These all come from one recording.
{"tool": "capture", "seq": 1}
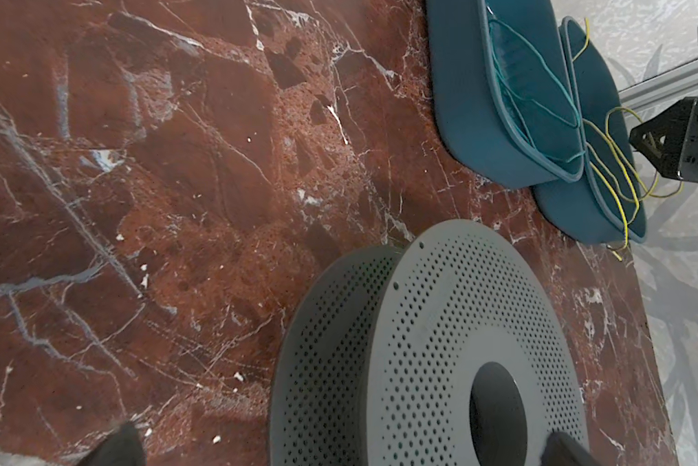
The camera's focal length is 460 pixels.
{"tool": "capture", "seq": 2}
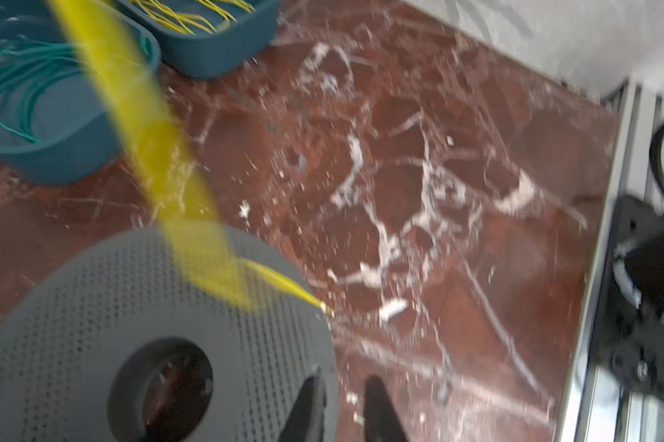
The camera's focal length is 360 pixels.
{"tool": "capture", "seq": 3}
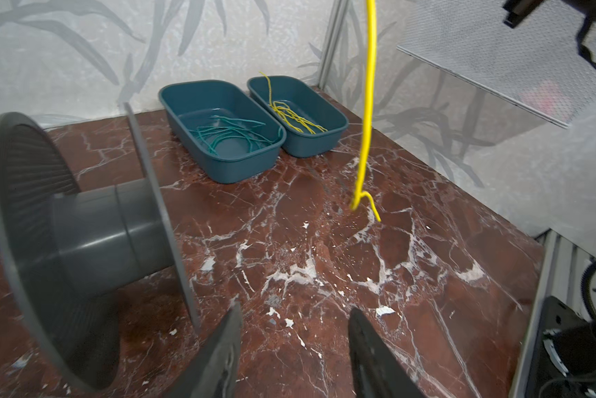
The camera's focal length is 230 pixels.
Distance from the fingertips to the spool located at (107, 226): 6.3 inches.
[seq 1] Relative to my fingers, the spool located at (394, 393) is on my right.
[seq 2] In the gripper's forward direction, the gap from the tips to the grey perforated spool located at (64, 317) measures 4.0 inches.
